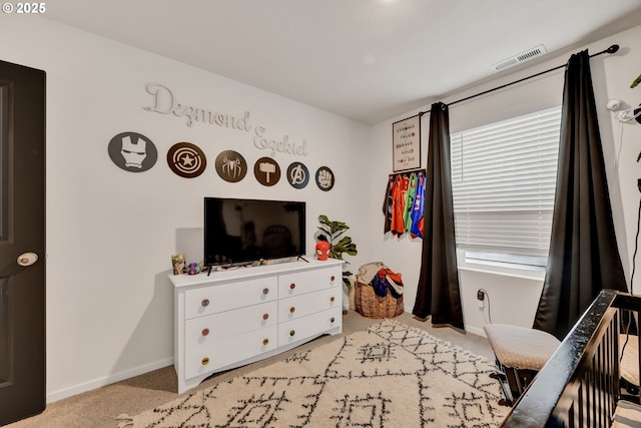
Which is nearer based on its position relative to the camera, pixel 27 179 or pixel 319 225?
pixel 27 179

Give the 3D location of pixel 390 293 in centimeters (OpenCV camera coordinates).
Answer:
(79, 90, 306)

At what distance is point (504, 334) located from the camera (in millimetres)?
1718

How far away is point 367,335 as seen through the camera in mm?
2639

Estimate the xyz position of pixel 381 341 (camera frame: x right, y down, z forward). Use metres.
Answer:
(0.56, 1.18, 2.50)

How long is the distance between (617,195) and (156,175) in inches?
134

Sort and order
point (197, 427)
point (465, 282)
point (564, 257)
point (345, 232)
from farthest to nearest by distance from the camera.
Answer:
point (345, 232), point (465, 282), point (564, 257), point (197, 427)

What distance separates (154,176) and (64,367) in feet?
4.59

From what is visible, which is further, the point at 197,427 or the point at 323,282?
the point at 323,282

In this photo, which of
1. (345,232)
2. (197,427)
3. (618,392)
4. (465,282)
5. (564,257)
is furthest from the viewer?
(345,232)

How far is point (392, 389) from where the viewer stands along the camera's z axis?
5.97ft

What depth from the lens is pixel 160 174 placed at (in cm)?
214

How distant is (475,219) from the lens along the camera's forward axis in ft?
8.93

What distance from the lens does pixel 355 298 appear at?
3.24 m

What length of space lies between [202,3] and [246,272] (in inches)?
71.8

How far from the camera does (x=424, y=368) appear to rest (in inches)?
81.0

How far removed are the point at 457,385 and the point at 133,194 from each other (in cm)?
269

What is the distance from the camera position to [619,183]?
6.25ft

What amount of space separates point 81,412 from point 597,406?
8.31 ft

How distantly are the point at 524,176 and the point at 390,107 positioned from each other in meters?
1.56

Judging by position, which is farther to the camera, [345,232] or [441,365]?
[345,232]

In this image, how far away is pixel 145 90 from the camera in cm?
208

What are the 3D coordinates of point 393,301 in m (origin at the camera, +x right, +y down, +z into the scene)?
(0.82, 0.99, 3.06)
